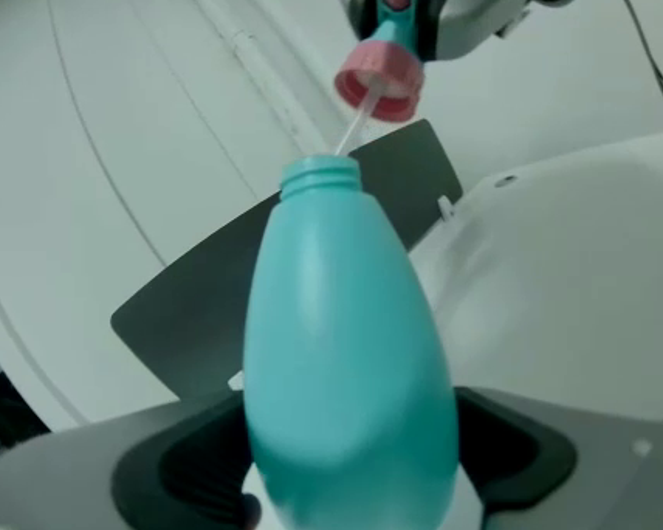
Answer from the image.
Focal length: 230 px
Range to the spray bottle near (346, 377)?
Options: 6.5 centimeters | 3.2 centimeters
6.5 centimeters
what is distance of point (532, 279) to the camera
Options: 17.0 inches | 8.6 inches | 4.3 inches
8.6 inches
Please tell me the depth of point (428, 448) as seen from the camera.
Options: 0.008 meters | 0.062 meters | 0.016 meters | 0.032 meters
0.062 meters
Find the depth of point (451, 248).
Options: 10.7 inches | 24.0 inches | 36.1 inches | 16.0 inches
16.0 inches
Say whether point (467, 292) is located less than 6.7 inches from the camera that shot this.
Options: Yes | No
No
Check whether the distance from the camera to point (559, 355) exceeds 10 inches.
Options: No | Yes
No
